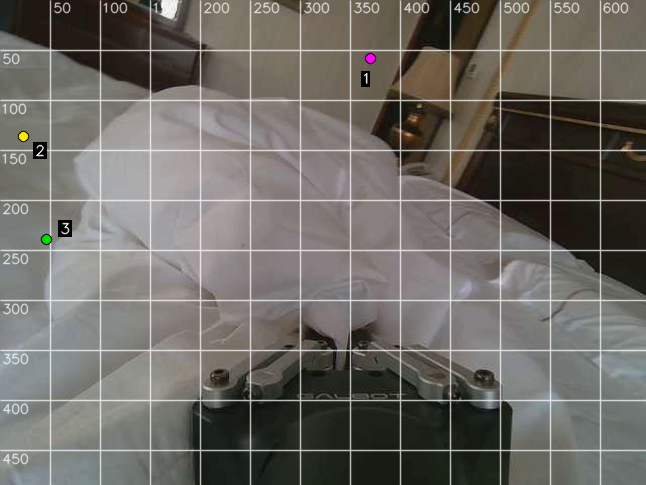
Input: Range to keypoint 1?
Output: 3.49 metres.
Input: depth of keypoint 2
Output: 0.60 metres.
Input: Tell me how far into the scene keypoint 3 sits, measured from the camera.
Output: 0.40 metres.
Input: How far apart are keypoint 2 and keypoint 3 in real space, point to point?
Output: 0.31 metres.
